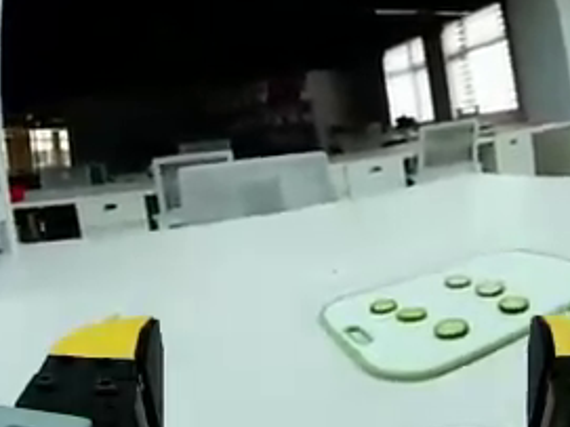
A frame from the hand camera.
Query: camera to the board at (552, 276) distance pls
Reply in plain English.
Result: It's 17.1 inches away.
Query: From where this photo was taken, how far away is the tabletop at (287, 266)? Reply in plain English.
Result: 28.0 inches, roughly.
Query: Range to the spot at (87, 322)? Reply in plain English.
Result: It's about 20.6 inches away.
